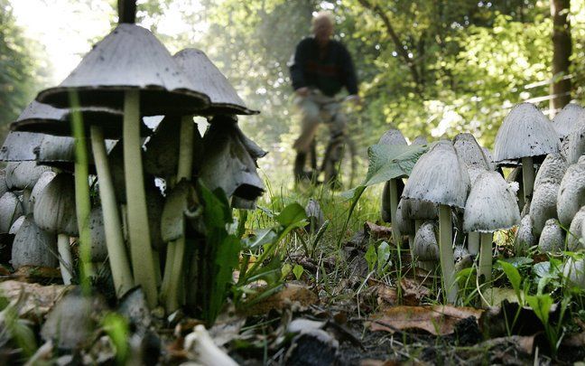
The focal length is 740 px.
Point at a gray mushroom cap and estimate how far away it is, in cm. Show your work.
Pixel: (128, 74)
Opposite edges: (43, 90), (208, 98)
Apparent span = √((208 - 43)² + (98 - 90)²) = 165 px
Real span ≈ 7.7 cm
Depth = focal length × real span / apparent span = 740 × 7.7 / 165 = 34.5 cm
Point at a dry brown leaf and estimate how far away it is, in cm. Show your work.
Pixel: (422, 318)
Opposite edges: (371, 323), (480, 314)
Apparent span = √((480 - 371)² + (323 - 314)²) = 109 px
Real span ≈ 6.1 cm
Depth = focal length × real span / apparent span = 740 × 6.1 / 109 = 41.4 cm
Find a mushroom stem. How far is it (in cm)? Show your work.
Pixel: (137, 201)
Opposite edges: (128, 90), (152, 307)
Apparent span = √((152 - 128)² + (307 - 90)²) = 218 px
Real span ≈ 11.0 cm
Depth = focal length × real span / apparent span = 740 × 11.0 / 218 = 37.3 cm
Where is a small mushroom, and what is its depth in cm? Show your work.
Pixel: (552, 237)
Opposite edges: (550, 251), (554, 219)
Apparent span = √((554 - 550)² + (251 - 219)²) = 32 px
Real span ≈ 2.1 cm
Depth = focal length × real span / apparent span = 740 × 2.1 / 32 = 48.6 cm
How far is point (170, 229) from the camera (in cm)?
37.5
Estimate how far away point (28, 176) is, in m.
0.505
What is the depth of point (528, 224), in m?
0.520
